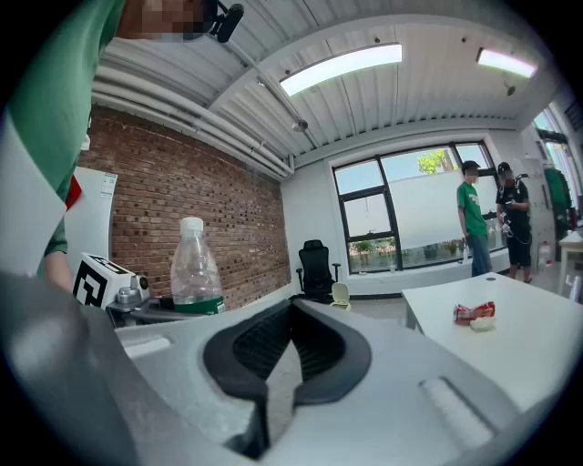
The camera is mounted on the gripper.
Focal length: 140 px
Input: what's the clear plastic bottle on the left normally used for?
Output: holding water or another drink
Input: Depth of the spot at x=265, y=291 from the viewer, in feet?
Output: About 6.7 feet
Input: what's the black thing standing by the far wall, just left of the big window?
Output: an office chair
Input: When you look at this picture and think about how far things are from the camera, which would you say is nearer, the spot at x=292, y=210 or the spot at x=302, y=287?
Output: The spot at x=302, y=287
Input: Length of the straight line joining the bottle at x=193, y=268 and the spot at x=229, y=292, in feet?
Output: About 5.5 feet
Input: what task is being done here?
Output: unclear, the gripper looks empty
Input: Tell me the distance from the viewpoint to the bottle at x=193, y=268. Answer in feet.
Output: About 0.4 feet
